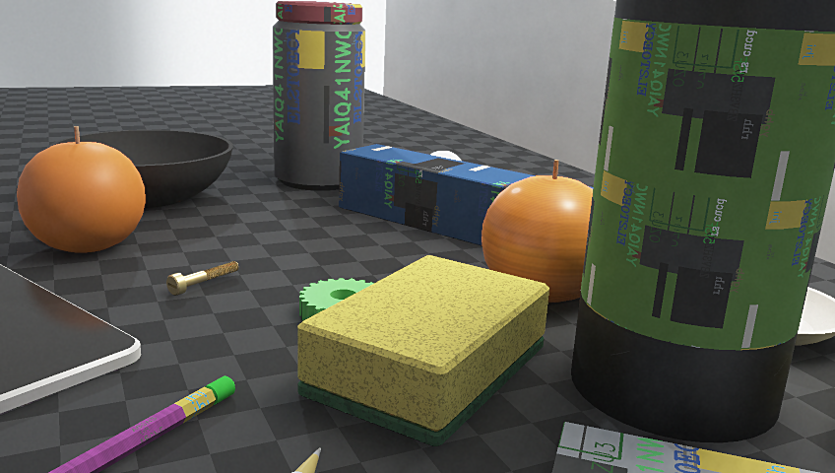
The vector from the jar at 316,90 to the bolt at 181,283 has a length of 23.9 cm.
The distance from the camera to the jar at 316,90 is 59.0 cm.
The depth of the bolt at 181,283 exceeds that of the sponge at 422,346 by 11.3 cm.
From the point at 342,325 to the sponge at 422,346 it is 3.6 cm.
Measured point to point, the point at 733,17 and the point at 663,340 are 11.8 cm apart.
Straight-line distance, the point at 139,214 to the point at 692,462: 34.3 cm.
